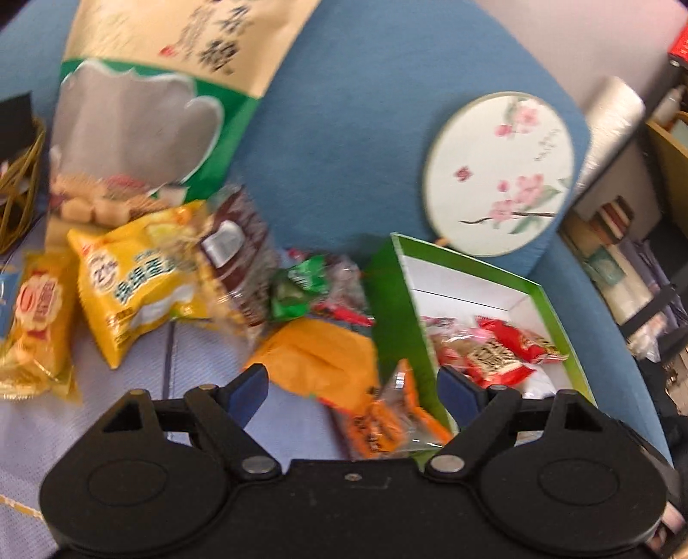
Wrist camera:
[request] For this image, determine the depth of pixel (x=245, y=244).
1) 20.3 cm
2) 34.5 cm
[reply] 1
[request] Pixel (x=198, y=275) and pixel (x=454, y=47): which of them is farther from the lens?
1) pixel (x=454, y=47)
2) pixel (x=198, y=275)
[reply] 1
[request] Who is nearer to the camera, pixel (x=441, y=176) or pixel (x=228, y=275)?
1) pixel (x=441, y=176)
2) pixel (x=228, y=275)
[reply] 2
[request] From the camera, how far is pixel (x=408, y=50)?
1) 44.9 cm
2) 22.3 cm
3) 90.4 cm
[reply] 2
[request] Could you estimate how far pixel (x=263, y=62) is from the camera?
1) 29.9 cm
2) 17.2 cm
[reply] 2
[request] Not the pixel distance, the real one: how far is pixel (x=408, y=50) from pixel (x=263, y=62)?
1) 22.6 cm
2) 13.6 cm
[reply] 2
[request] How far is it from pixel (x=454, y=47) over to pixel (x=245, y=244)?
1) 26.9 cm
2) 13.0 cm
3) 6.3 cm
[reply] 1
